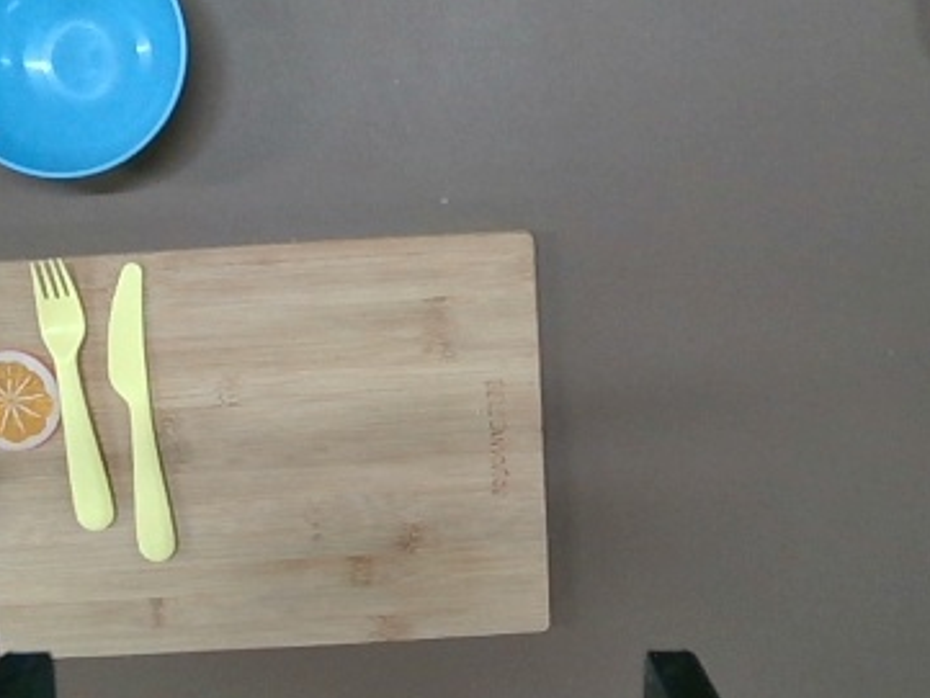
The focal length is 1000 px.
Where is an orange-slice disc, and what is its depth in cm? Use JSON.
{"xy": [9, 390], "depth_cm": 56.8}
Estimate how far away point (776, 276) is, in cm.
57.9
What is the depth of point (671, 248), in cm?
57.7
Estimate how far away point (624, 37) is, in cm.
56.3
